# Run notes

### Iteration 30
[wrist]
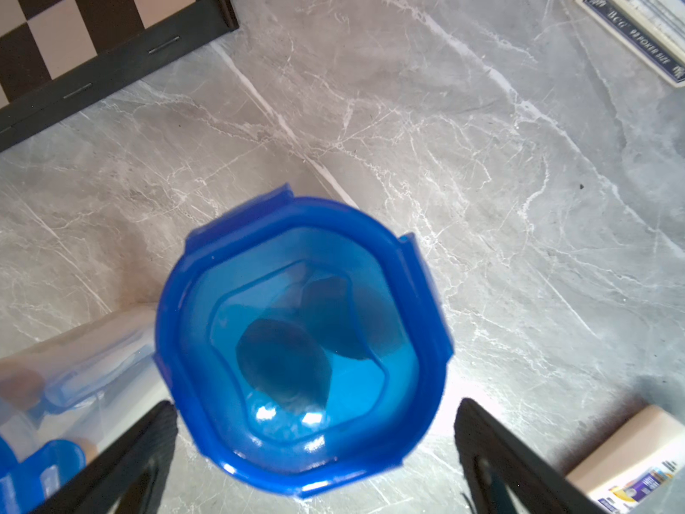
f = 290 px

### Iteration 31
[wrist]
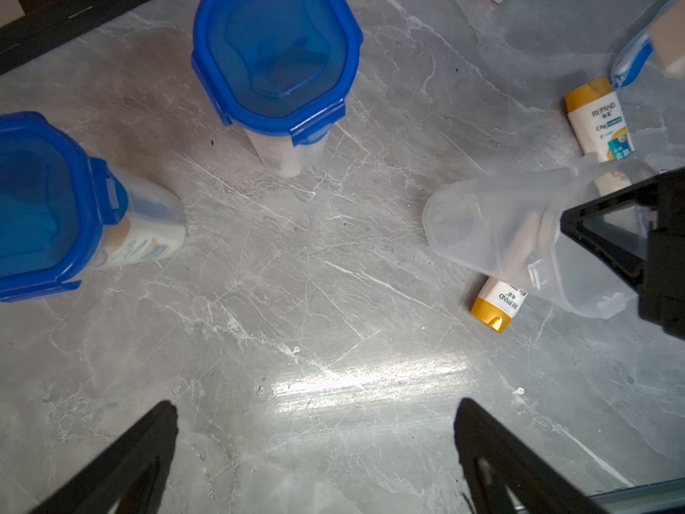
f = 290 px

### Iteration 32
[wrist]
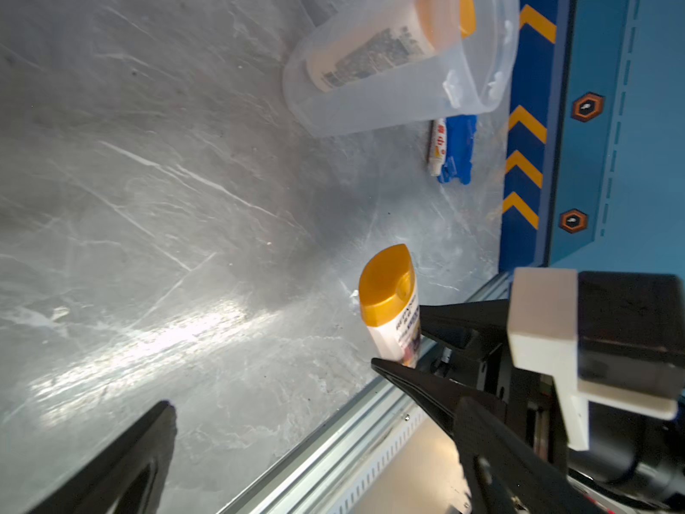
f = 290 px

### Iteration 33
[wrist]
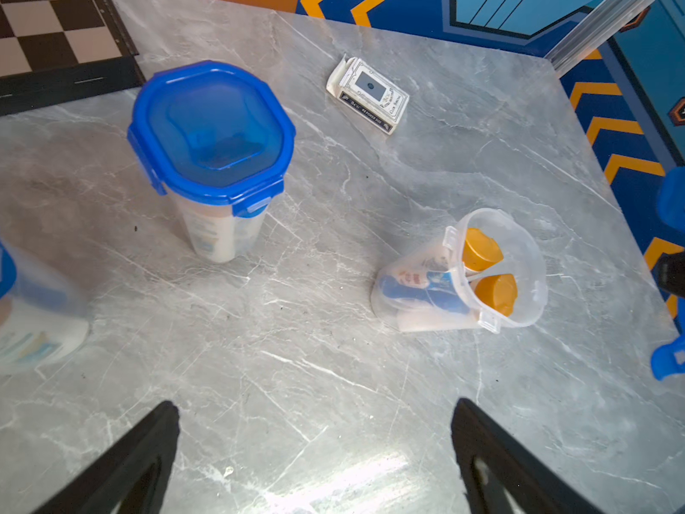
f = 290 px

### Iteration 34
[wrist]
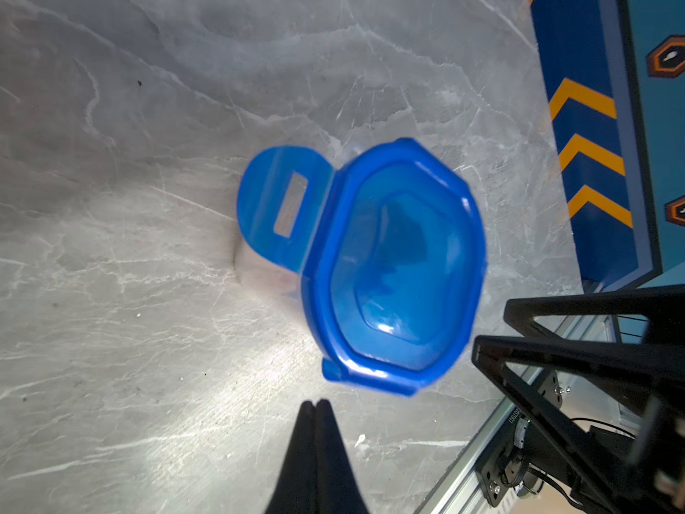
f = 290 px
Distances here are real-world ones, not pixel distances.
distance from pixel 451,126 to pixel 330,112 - 6.2 inches
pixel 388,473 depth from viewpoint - 11.9 inches
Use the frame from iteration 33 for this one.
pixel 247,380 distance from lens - 10.0 inches
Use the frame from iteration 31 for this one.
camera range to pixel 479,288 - 12.7 inches
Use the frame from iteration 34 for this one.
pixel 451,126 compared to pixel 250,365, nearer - pixel 250,365
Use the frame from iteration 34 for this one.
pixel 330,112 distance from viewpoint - 9.9 inches
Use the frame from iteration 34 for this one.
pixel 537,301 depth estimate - 7.3 inches
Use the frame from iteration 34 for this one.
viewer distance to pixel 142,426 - 7.2 inches
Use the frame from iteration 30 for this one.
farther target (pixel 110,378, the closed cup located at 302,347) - pixel 110,378
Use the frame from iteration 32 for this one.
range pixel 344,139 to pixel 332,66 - 3.7 inches
